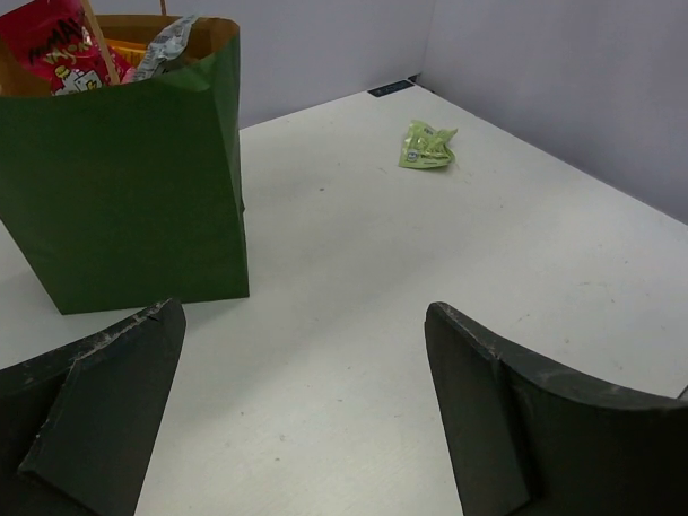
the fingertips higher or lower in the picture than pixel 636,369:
higher
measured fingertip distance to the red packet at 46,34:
32 centimeters
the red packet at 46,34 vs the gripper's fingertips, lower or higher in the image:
higher
